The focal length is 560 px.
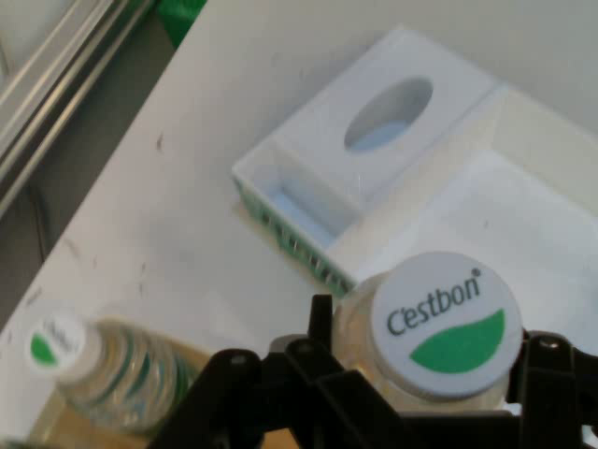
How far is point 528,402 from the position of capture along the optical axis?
10.6 cm

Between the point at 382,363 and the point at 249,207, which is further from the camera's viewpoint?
the point at 249,207

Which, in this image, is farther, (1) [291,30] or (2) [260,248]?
(1) [291,30]

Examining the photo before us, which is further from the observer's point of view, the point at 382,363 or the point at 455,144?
the point at 455,144

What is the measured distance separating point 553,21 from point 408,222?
10.37 inches

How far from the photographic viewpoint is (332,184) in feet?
1.39

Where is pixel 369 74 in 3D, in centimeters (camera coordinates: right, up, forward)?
(5.8, 12.4, 46.8)

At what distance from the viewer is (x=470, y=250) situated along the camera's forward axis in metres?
0.46

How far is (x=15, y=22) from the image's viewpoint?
2.040 feet

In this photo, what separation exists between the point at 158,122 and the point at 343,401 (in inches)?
20.18

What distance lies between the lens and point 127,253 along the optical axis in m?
0.51

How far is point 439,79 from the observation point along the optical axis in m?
0.45

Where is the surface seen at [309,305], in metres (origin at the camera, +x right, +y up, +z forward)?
(0.008, -0.067, 0.461)

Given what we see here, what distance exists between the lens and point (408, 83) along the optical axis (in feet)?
1.52

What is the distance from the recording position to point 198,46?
0.62 meters

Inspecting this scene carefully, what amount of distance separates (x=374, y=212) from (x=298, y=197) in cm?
9.7

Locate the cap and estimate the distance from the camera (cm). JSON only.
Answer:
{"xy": [448, 324], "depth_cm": 13.6}

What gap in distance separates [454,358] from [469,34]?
505 mm
